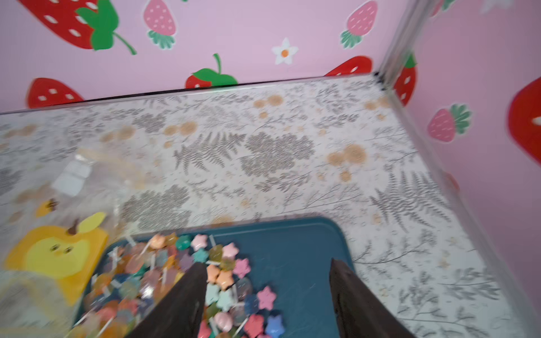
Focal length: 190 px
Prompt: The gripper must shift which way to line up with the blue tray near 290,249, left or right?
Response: I'm going with right.

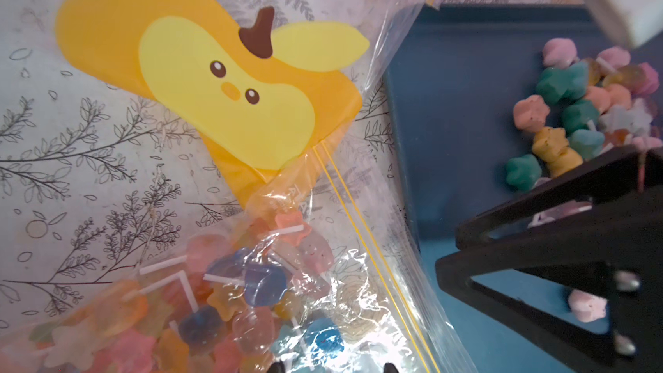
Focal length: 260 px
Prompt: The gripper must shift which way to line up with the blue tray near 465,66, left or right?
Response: I'm going with right.

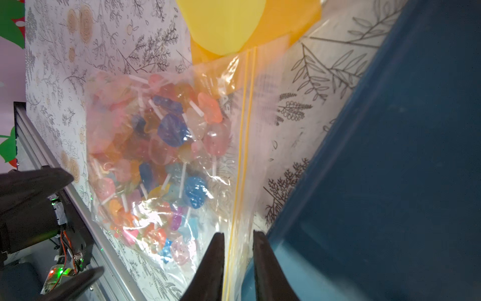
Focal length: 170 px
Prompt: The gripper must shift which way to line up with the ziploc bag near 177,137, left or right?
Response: I'm going with left.

